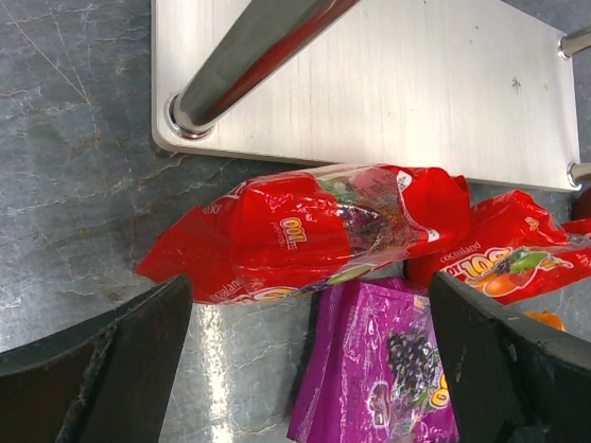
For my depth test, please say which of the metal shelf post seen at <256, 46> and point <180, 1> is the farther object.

Point <180, 1>, I'd say.

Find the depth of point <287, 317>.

Maybe 13.7 inches.

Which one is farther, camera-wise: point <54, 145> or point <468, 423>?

I think point <54, 145>.

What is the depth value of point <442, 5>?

About 15.1 inches.

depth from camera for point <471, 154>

15.3 inches from the camera.

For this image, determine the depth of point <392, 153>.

It's 13.2 inches away.

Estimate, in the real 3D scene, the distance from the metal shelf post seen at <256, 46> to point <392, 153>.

That's roughly 7.8 inches.

